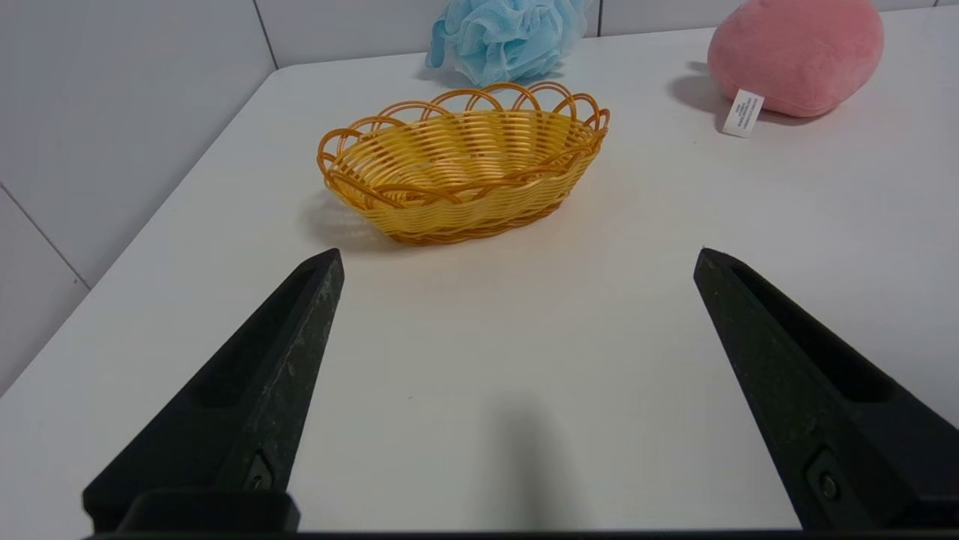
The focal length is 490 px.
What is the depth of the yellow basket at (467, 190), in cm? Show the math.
True size ≈ 16.8 cm
Edges: (337, 194), (607, 132)
Apparent size = √((607 − 337)² + (194 − 132)²) = 277 px
Depth = focal length × true size ÷ apparent size = 490 × 16.8 ÷ 277 = 29.7 cm
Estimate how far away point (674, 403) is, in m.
0.208
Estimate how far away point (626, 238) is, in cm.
29.4
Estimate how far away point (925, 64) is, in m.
0.453
